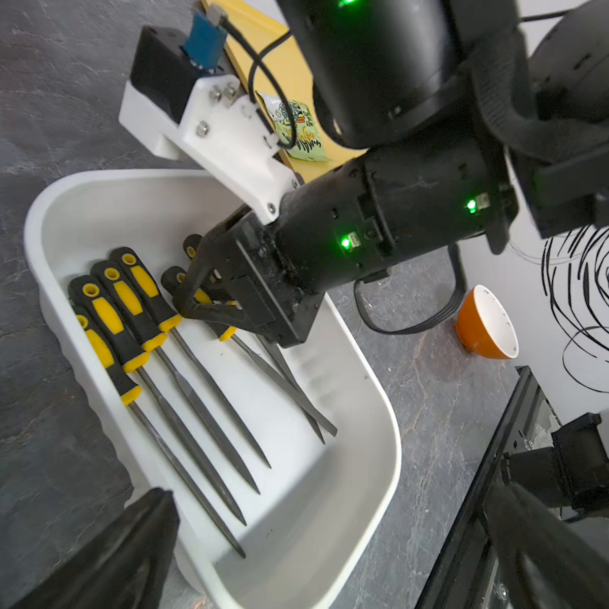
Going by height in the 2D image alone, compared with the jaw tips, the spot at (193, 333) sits higher.
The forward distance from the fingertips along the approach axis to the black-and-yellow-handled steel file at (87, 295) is 12.0 cm.
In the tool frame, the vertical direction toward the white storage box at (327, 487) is down.
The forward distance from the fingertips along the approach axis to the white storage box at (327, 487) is 11.1 cm.
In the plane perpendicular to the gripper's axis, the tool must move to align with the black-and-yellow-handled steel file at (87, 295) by 14.5 cm left and 0.4 cm up.
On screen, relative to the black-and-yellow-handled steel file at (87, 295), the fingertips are lower.
